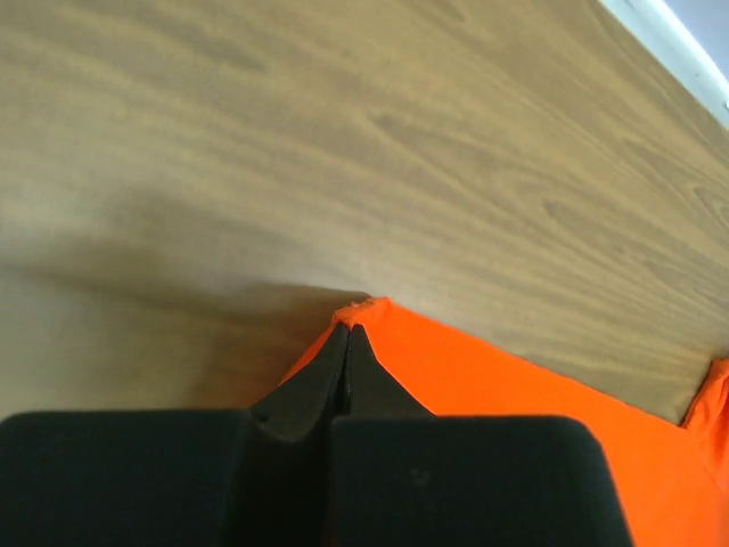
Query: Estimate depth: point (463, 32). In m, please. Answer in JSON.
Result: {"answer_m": 0.23}
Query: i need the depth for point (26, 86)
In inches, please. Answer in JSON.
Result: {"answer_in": 6}
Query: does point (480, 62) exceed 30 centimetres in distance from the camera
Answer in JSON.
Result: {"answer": false}
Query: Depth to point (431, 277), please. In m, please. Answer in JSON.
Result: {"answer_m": 0.23}
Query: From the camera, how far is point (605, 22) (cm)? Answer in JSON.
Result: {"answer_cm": 29}
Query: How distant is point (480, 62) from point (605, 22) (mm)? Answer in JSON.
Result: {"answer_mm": 118}
